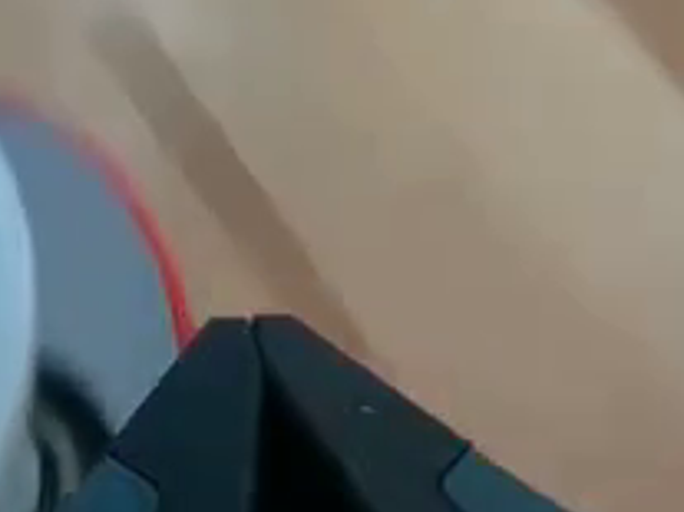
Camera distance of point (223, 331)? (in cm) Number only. 10.2
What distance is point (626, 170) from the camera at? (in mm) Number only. 254
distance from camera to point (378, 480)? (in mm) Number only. 73
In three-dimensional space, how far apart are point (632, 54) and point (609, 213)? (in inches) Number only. 1.5
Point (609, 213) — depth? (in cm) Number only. 25.4
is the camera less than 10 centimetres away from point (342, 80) No.
